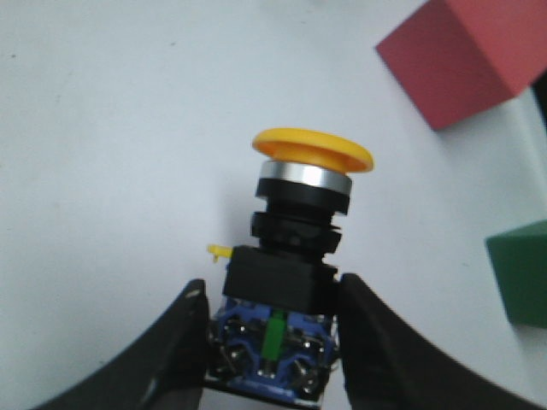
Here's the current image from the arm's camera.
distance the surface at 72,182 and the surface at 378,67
7 inches
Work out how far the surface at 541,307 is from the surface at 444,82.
5 inches
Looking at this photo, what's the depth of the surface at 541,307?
9 inches
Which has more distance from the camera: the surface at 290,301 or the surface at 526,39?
the surface at 526,39
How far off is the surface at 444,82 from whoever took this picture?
9 inches
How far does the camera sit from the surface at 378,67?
10 inches
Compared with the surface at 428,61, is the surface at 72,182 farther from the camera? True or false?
false
